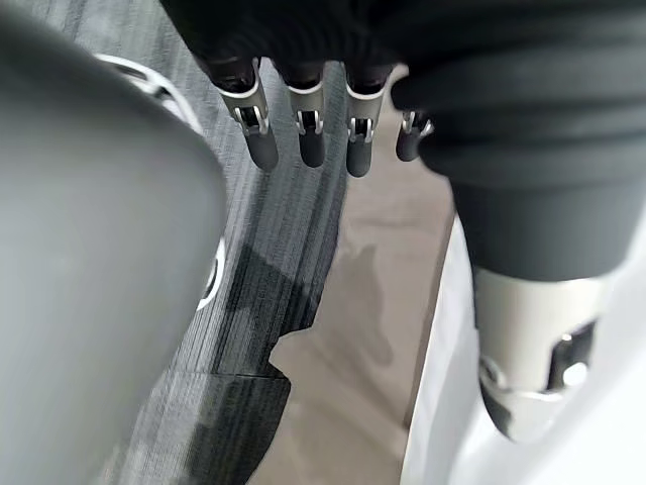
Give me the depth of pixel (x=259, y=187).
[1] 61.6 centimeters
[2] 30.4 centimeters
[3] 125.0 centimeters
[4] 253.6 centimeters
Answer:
[1] 61.6 centimeters
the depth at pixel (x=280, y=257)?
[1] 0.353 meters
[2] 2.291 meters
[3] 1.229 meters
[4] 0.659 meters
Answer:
[4] 0.659 meters
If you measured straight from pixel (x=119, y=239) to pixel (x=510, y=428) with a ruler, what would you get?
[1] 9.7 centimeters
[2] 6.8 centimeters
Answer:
[1] 9.7 centimeters
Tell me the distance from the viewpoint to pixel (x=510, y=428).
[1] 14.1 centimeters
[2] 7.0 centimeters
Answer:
[2] 7.0 centimeters
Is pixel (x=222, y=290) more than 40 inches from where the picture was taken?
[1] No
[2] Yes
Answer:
[1] No
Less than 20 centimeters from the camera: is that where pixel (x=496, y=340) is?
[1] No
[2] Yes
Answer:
[2] Yes
